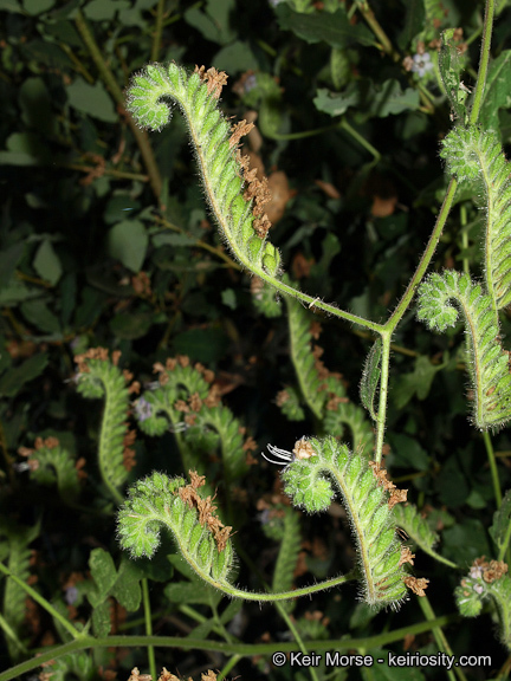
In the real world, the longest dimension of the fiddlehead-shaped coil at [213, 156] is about 5 centimetres.
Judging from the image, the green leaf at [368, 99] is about 3 centimetres long.
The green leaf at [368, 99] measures 1 centimetre across.
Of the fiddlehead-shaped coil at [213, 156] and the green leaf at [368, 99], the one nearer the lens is the fiddlehead-shaped coil.
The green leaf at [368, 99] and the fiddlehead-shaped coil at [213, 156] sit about 12 centimetres from each other.
